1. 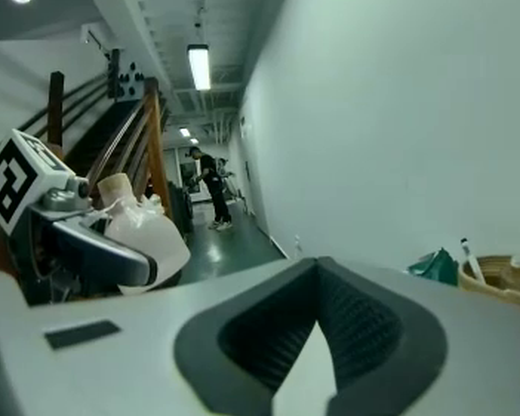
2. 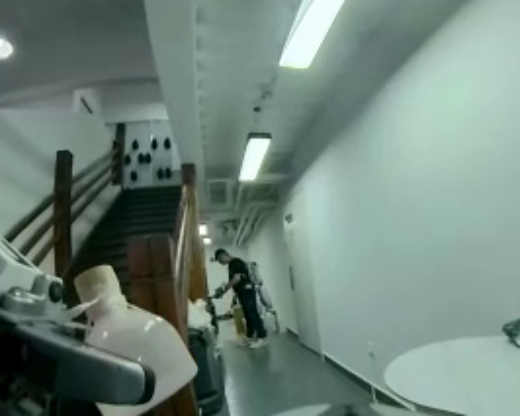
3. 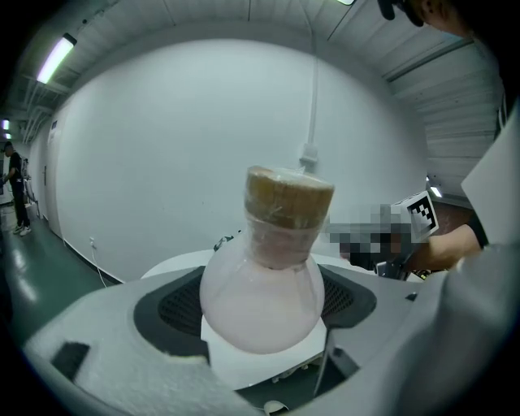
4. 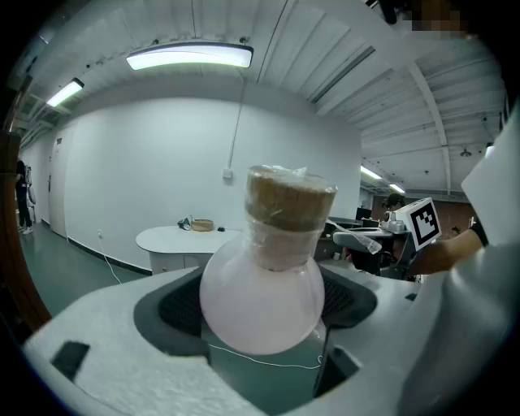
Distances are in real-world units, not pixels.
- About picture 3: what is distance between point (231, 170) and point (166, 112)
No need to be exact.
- 2ft.
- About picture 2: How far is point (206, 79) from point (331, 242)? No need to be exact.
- 6ft.
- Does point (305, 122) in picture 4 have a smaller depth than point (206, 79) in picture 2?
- Yes.
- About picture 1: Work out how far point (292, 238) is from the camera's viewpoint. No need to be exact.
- 7ft.
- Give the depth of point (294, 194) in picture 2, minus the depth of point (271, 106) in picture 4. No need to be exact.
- 9ft.
